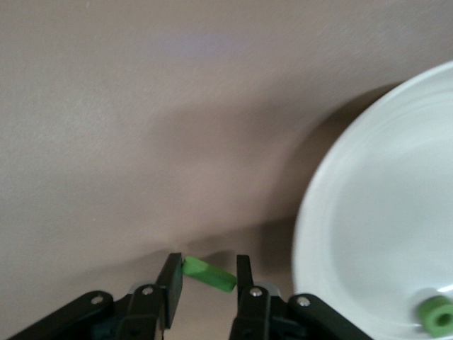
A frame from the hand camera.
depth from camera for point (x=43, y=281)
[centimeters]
17.0
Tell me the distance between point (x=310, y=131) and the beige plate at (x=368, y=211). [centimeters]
6.0
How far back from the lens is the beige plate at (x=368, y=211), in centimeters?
16.2
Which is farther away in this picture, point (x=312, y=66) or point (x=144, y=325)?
point (x=312, y=66)
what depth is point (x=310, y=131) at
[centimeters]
15.5
